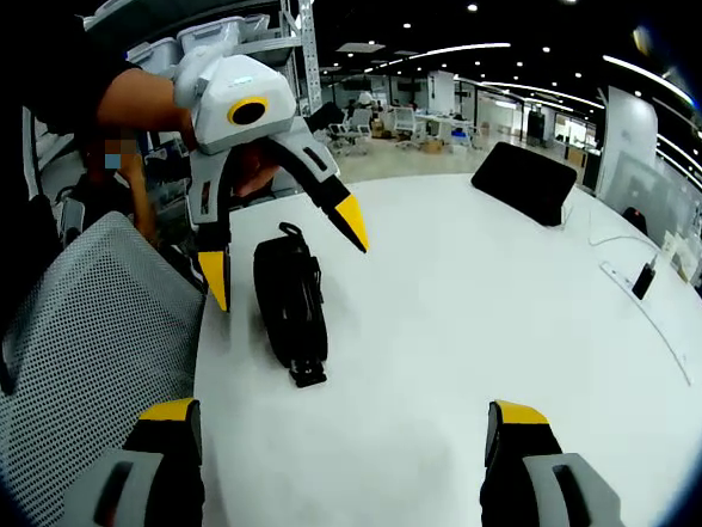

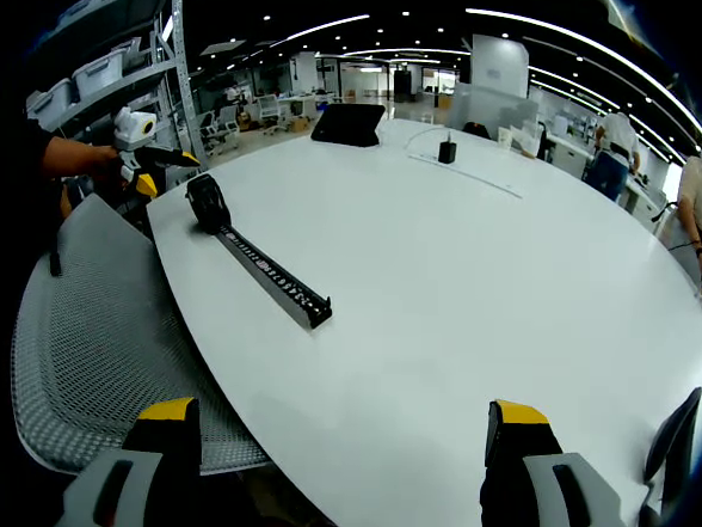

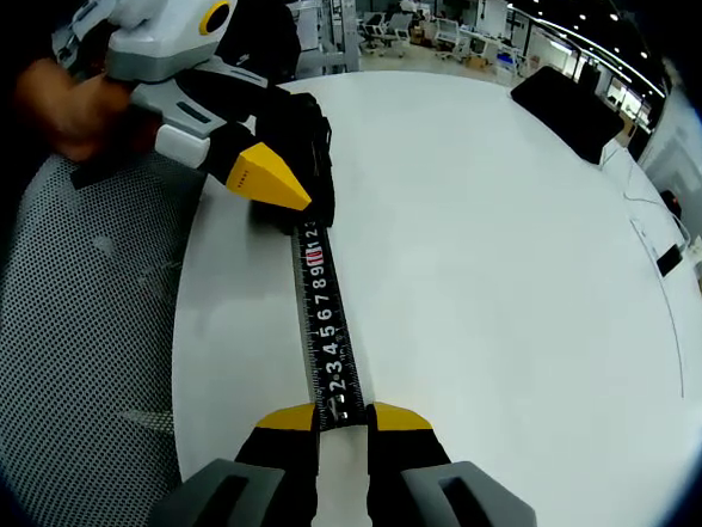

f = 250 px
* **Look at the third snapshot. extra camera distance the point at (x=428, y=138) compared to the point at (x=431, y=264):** 3.3 inches
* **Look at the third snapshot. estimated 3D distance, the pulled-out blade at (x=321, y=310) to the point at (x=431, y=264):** 3.2 inches
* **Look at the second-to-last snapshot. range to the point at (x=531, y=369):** 6.5 inches
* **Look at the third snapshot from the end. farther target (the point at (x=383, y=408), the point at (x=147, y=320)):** The point at (x=147, y=320)
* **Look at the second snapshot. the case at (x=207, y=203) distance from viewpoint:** 12.8 inches
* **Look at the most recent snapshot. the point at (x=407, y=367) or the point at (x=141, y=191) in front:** The point at (x=407, y=367)
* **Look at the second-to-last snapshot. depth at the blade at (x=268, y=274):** 9.9 inches
